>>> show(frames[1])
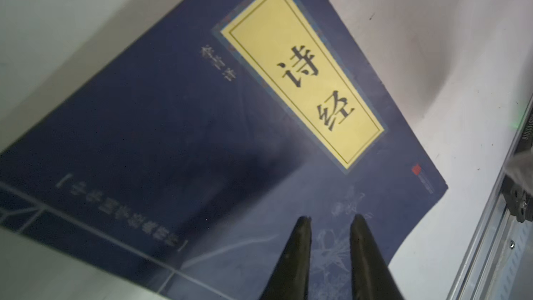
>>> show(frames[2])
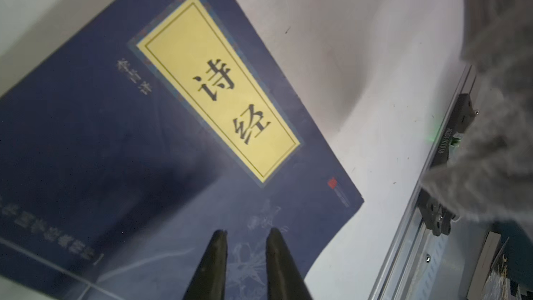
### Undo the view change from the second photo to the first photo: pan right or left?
Right

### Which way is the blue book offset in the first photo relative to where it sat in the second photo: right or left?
Right

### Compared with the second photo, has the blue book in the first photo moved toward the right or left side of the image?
Right

